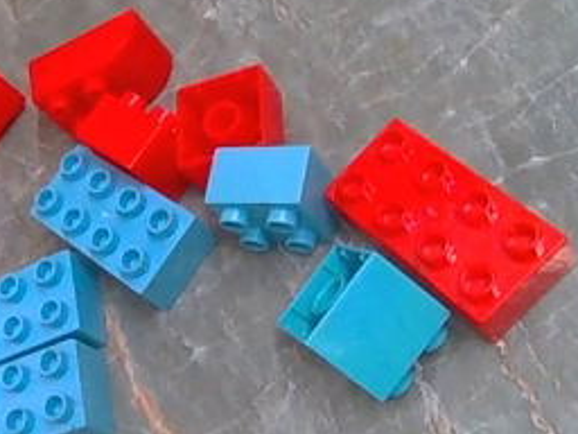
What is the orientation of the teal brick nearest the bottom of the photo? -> Lying on its side
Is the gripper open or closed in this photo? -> The gripper is not visible in the photo, so its state cannot be determined.
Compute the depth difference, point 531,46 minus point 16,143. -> -2.7 inches.
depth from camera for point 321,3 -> 13.1 inches.
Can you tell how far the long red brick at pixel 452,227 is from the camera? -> 10.2 inches.
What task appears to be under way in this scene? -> Possibly sorting or picking up toy bricks
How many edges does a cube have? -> A cube has twelve edges.
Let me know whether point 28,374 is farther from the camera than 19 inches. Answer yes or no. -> No.
